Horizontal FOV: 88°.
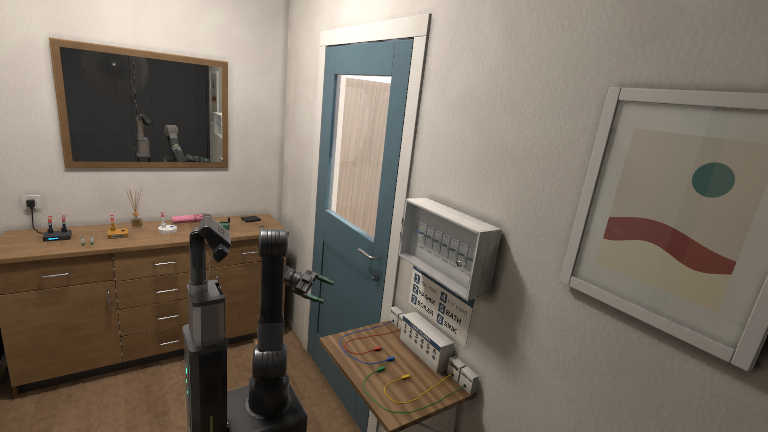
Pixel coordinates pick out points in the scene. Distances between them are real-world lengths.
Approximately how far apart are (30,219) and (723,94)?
311.1 centimetres

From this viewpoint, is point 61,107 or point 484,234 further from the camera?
point 61,107

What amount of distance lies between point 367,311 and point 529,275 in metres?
1.038

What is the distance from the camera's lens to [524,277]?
1.235 m

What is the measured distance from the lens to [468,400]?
142.7 cm

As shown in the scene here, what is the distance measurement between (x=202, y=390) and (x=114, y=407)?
1.411 m

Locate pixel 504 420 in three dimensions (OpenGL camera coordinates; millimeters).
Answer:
(408, -692, -1343)

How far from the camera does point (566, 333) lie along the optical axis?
1128 mm

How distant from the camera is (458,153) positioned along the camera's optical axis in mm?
1440

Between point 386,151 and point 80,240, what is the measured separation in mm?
1816

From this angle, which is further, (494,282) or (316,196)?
(316,196)

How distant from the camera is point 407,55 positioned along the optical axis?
1.630m

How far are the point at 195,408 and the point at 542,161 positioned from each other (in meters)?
1.315

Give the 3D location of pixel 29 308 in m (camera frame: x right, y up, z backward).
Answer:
(-1.845, -0.482, -2.066)

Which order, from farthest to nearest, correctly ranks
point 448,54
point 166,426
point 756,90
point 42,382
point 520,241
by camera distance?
point 42,382
point 166,426
point 448,54
point 520,241
point 756,90

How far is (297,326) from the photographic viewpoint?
2.988 m

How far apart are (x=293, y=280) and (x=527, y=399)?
3.257 ft

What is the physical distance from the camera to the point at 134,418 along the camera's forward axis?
2.133 m

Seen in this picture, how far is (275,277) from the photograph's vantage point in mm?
1389

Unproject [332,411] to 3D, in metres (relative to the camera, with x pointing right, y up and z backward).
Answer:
(-0.302, -1.147, -2.328)

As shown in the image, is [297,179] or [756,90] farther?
[297,179]

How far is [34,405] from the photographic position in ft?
7.031

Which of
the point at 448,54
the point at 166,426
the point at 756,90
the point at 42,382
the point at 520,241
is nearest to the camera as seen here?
the point at 756,90
